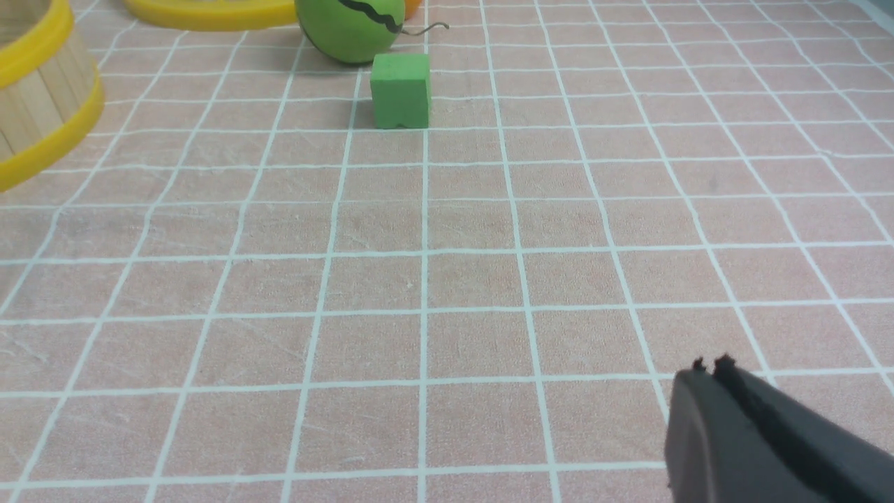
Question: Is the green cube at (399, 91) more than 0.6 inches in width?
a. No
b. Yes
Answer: b. Yes

